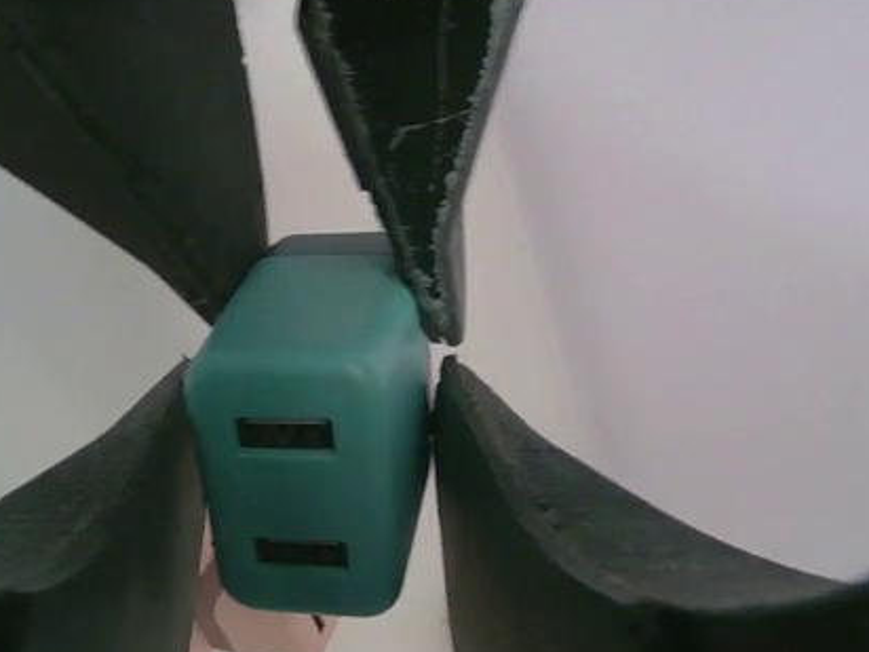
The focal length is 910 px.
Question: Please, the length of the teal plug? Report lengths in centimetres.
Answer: 5.6 cm

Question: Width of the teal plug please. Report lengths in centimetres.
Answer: 3.2 cm

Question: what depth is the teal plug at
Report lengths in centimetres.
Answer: 11.2 cm

